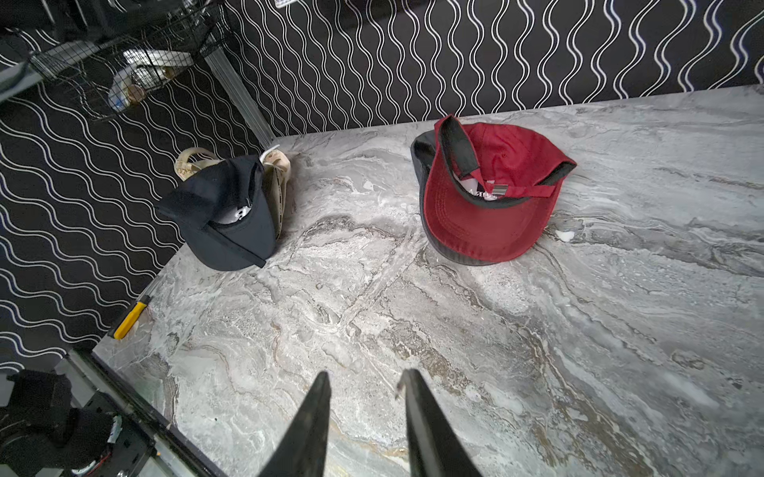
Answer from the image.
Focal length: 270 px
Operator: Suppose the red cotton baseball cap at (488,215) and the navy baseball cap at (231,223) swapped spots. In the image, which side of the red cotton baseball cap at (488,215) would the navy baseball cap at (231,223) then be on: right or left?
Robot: Right.
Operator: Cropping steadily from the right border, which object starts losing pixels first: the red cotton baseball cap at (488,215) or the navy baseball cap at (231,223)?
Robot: The red cotton baseball cap.
